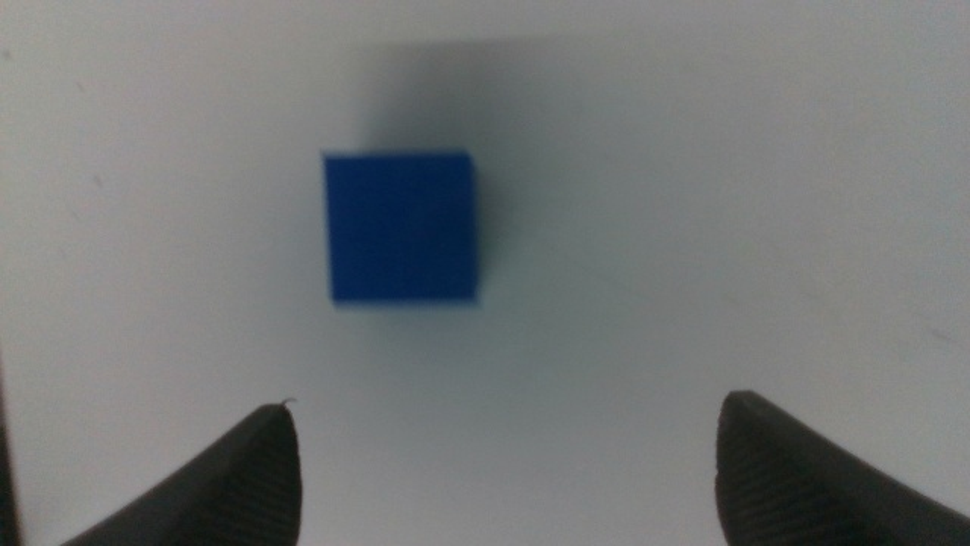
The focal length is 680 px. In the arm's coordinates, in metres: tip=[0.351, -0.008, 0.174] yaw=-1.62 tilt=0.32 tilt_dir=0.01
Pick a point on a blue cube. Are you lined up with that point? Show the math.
Blue cube: at (402, 228)
Going straight down, the gripper lands at: (508, 320)
Error right in the image ≈ -0.034 m
Error up in the image ≈ 0.039 m
Image right, in the arm's axes = (cos(yaw), sin(yaw)) = (cos(-1.62), sin(-1.62)) = (-0.049, -0.999)
Image up, in the arm's axes = (-sin(yaw), cos(yaw)) = (0.999, -0.049)
Move = error right * image right + error up * image up = -0.034 * (-0.049, -0.999) + 0.039 * (0.999, -0.049) = (0.041, 0.032) m
New position = tip + move = (0.351, -0.008) + (0.041, 0.032) = (0.392, 0.024) m
Distance to move = sqrt(0.041^2 + 0.032^2) = 0.052 m
Lined up (within 0.02 m)? 0.052 >= 0.02, so no
